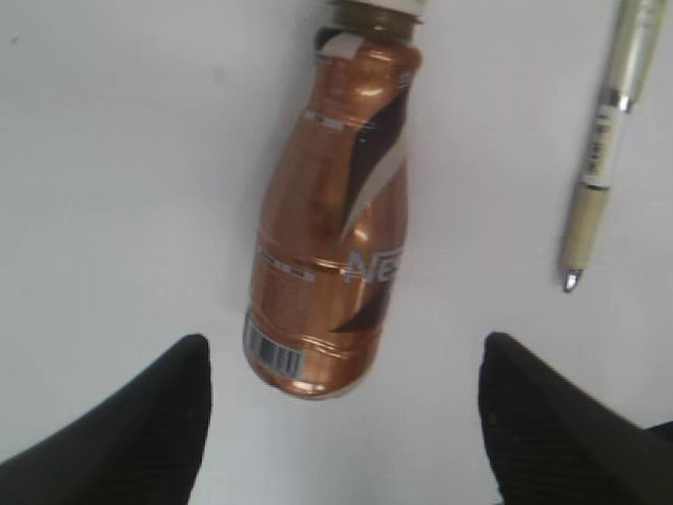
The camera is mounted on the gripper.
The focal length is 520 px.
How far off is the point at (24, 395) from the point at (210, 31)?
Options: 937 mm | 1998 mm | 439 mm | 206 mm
206 mm
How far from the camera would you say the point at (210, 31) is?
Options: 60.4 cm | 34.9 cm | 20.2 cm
20.2 cm
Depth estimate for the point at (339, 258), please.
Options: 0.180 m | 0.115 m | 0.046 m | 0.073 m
0.180 m
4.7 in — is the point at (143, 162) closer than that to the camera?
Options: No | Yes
No
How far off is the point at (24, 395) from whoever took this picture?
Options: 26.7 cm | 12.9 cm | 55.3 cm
26.7 cm
